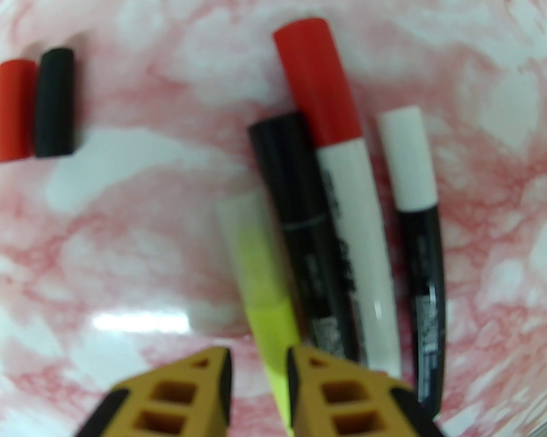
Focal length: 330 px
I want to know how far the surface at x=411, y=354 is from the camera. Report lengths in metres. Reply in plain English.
In this image, the depth of the surface at x=411, y=354 is roughly 0.11 metres.

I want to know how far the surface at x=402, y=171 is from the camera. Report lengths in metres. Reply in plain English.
In this image, the depth of the surface at x=402, y=171 is roughly 0.09 metres.

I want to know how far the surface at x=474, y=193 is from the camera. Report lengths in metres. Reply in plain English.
In this image, the depth of the surface at x=474, y=193 is roughly 0.11 metres.

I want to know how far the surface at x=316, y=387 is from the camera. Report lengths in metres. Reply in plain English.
In this image, the depth of the surface at x=316, y=387 is roughly 0.07 metres.

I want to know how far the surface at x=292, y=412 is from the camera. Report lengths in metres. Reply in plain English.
In this image, the depth of the surface at x=292, y=412 is roughly 0.09 metres.

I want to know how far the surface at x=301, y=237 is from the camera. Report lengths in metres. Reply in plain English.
In this image, the depth of the surface at x=301, y=237 is roughly 0.09 metres.

